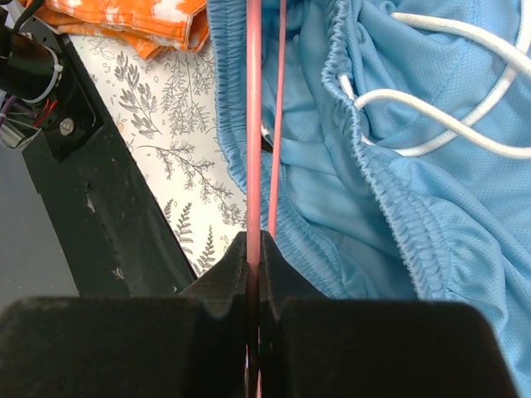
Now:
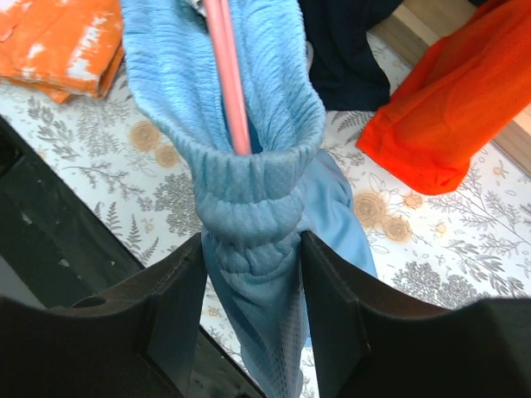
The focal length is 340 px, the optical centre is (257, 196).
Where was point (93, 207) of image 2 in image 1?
[164, 205]
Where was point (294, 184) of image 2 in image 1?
moved
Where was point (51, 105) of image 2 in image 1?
[139, 63]
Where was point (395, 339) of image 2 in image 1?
on the gripper
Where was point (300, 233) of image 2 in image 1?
moved
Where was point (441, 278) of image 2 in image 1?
out of view
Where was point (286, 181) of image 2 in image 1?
moved
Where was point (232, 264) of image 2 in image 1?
moved
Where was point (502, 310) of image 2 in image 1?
on the gripper
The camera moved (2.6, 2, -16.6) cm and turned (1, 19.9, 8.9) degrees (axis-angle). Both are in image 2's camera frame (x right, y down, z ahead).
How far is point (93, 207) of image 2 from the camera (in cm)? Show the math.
In image 1: (164, 205)
Lens distortion: small
Corrected for the turn = (164, 205) rotated by (-1, -19.9, -8.9) degrees = (21, 240)
Parallax in x = 21 - 93 = -72 px
Pixels from centre = 21 - 257 = -236 px
Depth = (focal length * move right - pixels from centre * move ahead) / parallax = (340 * 2.6 - (-236) * (-16.6)) / (-72) = (884 - 3917.6) / (-72) = -3033.6 / (-72) = 42.1 cm
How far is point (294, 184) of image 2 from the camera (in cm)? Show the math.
In image 1: it moved, so can't triangulate
Estimated depth ≈ 11.2 cm
